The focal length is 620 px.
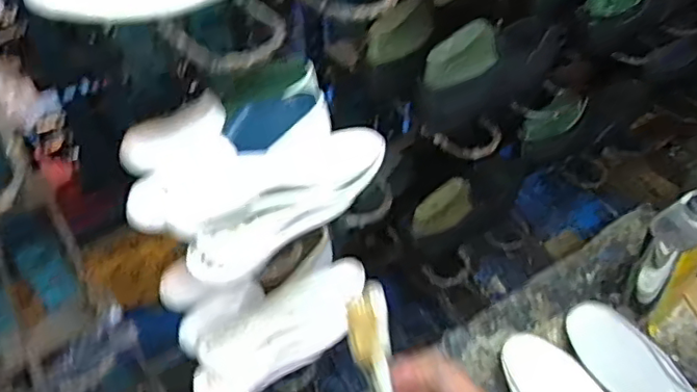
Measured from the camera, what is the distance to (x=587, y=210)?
5.399 feet

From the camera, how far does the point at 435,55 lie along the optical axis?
70.0cm

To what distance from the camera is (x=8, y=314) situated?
83.2cm

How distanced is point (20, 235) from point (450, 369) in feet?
2.114

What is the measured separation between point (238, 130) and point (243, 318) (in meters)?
0.277

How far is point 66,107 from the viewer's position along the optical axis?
4.437 feet

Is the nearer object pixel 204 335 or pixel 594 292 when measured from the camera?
pixel 204 335

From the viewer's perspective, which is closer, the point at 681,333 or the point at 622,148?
the point at 681,333

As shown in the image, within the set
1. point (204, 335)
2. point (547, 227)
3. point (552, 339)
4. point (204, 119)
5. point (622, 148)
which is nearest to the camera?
point (204, 119)

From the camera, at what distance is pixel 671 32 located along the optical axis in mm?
927

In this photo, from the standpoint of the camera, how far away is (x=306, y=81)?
2.492ft

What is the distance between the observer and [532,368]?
0.789 metres

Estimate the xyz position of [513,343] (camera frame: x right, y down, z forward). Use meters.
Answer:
(0.218, 0.194, 0.822)

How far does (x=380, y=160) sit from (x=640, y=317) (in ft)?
1.583

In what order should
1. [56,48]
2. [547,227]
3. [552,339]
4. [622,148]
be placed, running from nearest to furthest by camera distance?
[552,339]
[56,48]
[622,148]
[547,227]

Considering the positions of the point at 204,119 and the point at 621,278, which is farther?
the point at 621,278

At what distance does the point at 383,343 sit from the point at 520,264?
1.372m

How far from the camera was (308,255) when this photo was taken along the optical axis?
901 millimetres

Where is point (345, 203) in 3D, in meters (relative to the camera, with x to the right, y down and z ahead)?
(-0.002, 0.007, 0.666)

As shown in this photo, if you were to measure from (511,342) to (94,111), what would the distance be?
1.064 m

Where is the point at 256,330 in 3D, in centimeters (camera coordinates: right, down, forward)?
(-11.8, 17.2, 81.1)

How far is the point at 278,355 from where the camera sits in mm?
785

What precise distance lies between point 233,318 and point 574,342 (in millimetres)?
454
